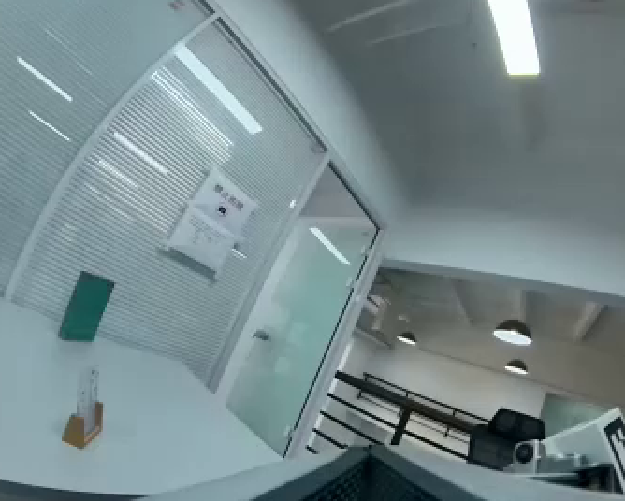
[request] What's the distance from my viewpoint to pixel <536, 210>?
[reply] Its depth is about 6.5 ft.
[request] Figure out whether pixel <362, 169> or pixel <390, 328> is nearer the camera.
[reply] It looks like pixel <362, 169> is nearer.
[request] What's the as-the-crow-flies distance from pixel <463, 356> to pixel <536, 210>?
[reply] The distance is about 15.2 ft.
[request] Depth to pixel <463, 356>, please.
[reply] Looks like 17.8 ft.
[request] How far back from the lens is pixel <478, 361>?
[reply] Around 17.0 ft.
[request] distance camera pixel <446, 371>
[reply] Estimated at 18.2 ft.
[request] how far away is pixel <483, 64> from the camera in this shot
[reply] It's roughly 6.4 ft from the lens.
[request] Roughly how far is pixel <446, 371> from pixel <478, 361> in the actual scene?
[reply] Around 2.6 ft, point to point.
